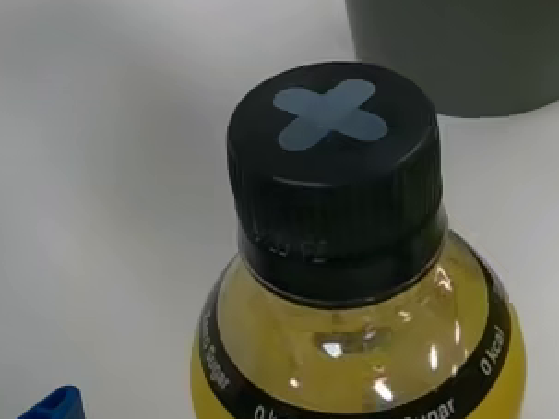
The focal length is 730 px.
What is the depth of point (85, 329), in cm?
33.7
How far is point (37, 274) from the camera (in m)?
0.365
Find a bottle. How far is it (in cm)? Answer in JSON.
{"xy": [360, 395], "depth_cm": 11.1}
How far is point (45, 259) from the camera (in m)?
0.373
